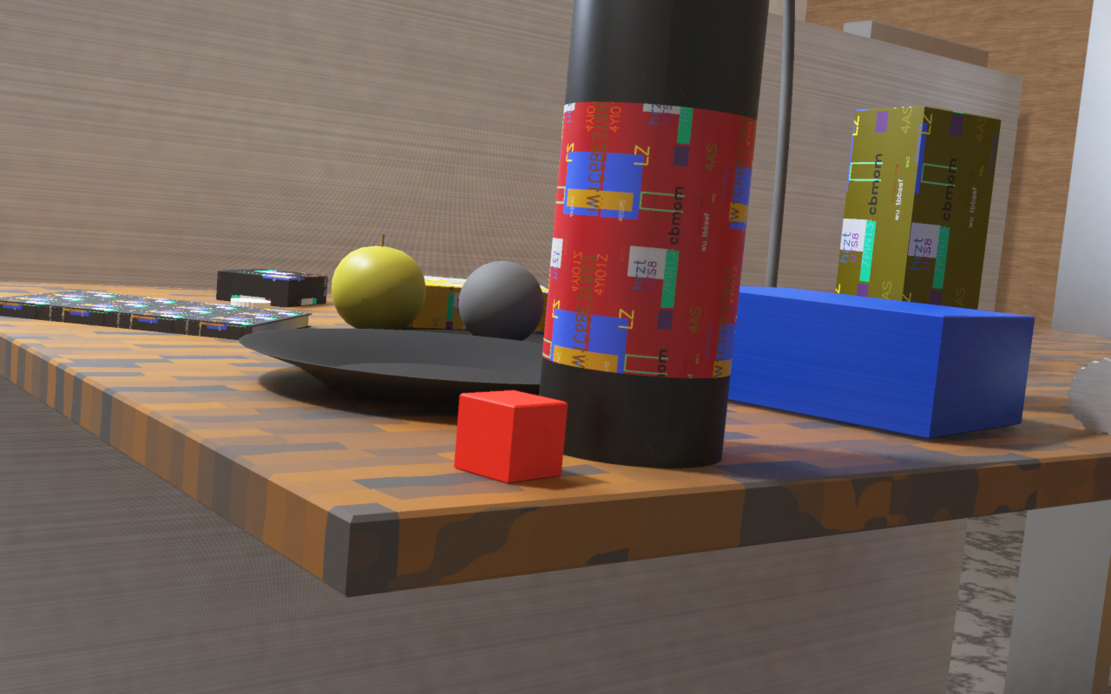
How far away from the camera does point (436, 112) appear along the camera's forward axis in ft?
4.67

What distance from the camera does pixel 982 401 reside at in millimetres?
715

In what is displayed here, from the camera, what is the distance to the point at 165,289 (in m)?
1.24

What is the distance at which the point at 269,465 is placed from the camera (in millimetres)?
465

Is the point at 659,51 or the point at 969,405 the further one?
the point at 969,405

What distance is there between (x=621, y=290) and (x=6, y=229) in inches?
33.44

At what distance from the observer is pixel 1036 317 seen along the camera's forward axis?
4.56 m

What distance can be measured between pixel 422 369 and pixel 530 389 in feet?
0.45

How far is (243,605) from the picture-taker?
1.36 metres

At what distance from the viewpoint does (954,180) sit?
0.84 m

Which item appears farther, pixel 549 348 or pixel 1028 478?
pixel 1028 478

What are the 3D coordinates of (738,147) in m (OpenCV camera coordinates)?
(0.079, -0.087, 0.528)

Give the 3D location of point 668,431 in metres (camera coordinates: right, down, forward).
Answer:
(0.049, 0.037, 0.528)

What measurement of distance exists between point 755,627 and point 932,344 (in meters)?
1.30

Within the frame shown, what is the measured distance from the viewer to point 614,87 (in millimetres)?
517

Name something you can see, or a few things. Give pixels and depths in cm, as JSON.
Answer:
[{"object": "block", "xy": [510, 435], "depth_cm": 46.7}]

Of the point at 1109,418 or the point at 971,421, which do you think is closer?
the point at 971,421

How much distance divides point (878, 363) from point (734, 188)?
20.4 cm
